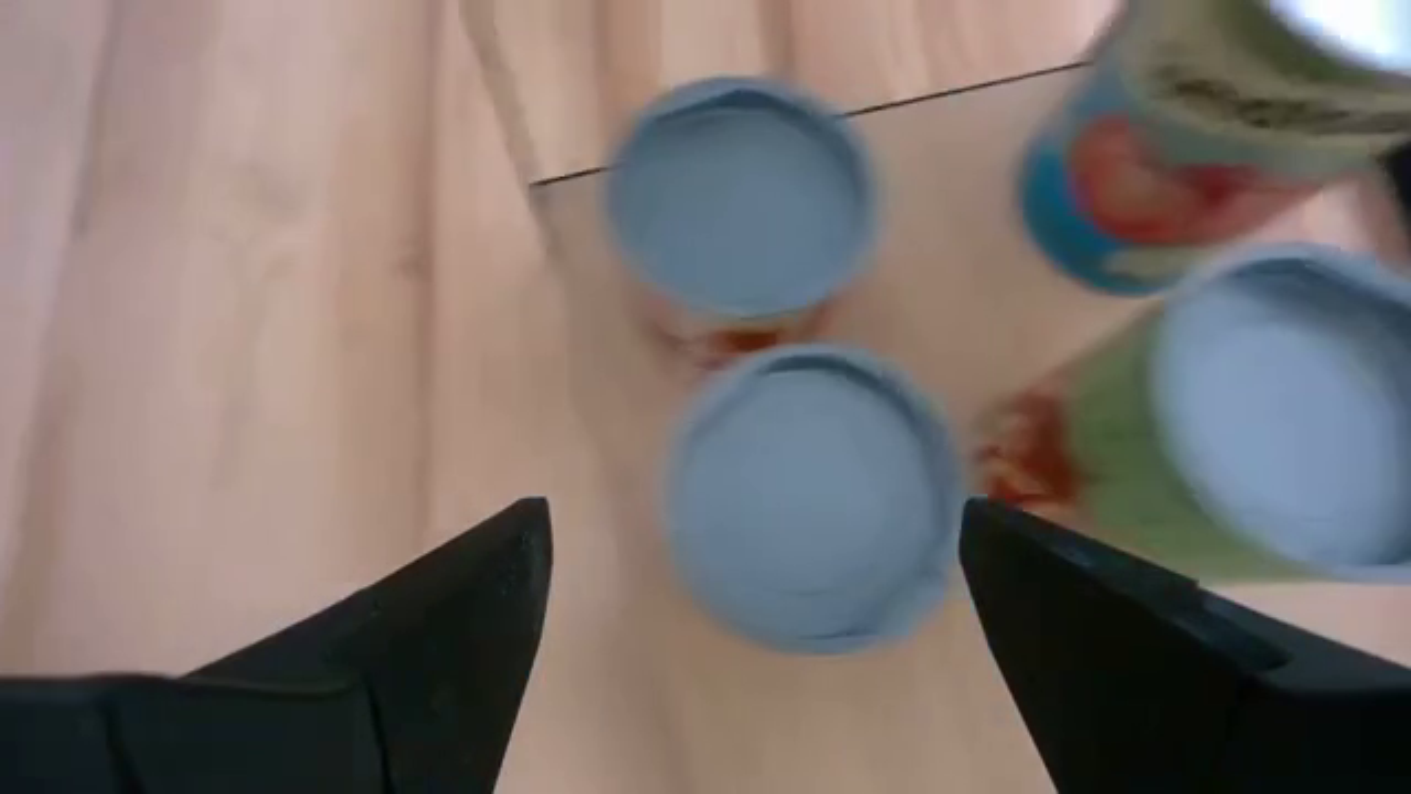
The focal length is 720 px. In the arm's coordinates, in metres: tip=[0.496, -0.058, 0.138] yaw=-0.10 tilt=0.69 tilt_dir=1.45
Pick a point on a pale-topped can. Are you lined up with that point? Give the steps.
Pale-topped can: at (816, 497)
Spot straight below the gripper: (748, 555)
Offset right in the picture ≈ 0.015 m
Offset up in the picture ≈ 0.012 m
Picture right, in the arm's axes = (cos(yaw), sin(yaw)) = (cos(-0.10), sin(-0.10)) = (0.995, -0.100)
Picture up, in the arm's axes = (-sin(yaw), cos(yaw)) = (0.100, 0.995)
Move = offset right × picture right + offset up × picture up = 0.015 × (0.995, -0.100) + 0.012 × (0.100, 0.995) = (0.016, 0.010) m
Goal = tip + move = (0.496, -0.058) + (0.016, 0.010) = (0.512, -0.048) m
Length of the move = √(0.016² + 0.010²) = 0.019 m
Lined up (within 0.02 m)? 0.019 < 0.02, so yes
